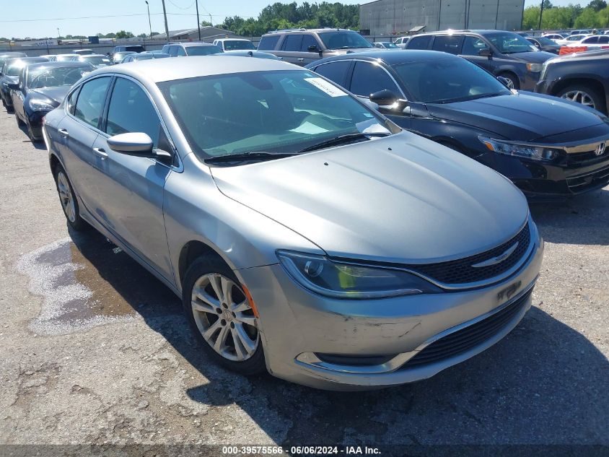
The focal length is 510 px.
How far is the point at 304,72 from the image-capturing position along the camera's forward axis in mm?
4168

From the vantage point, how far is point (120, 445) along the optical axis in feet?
8.15

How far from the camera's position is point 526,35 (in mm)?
41644

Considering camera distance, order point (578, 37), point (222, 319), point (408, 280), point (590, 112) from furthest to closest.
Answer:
point (578, 37), point (590, 112), point (222, 319), point (408, 280)

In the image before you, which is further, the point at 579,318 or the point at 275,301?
the point at 579,318

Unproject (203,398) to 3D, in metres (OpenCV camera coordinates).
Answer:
(-0.55, 0.92, 2.77)

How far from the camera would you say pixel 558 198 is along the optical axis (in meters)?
4.75

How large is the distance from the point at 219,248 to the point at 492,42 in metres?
10.9

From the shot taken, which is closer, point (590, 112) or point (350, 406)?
point (350, 406)

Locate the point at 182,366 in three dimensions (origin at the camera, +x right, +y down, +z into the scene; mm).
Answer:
(-726, 823, 3055)

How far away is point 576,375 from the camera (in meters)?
2.78

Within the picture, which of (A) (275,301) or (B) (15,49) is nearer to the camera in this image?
(A) (275,301)

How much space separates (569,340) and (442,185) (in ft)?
4.10

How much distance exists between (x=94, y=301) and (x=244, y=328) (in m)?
1.75

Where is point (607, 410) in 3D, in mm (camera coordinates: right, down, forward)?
(1488, 894, 2515)

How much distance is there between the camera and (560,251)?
428 cm

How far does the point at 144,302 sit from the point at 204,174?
1.45m

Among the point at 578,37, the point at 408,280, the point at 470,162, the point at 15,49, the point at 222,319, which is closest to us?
the point at 408,280

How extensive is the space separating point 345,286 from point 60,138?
11.8ft

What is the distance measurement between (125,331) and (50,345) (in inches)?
18.5

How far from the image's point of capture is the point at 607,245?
4350mm

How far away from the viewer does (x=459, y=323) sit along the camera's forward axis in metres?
2.36

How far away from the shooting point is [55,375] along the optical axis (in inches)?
120
